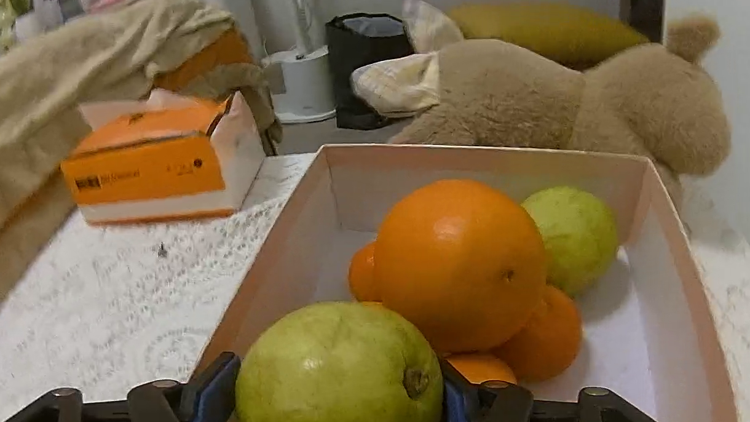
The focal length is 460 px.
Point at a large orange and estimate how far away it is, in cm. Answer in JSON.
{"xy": [458, 251], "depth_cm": 15.1}
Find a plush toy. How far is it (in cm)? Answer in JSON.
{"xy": [649, 101], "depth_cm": 20.6}
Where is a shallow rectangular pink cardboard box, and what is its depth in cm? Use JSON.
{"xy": [653, 348], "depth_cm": 18.3}
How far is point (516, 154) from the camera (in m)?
0.23
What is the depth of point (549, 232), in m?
0.20
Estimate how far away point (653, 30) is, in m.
1.41
